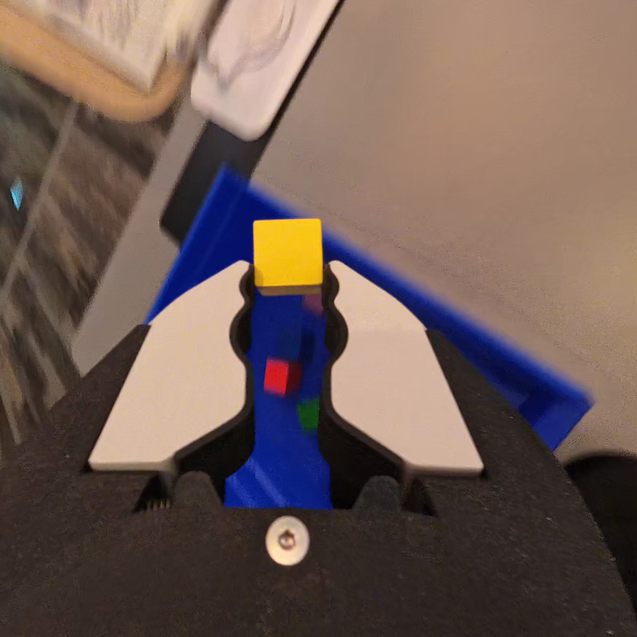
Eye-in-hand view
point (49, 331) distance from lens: 2076 mm
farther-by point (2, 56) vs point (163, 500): 2649 mm
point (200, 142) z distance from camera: 448 mm
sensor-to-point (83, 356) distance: 550 mm
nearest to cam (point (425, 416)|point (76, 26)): point (425, 416)
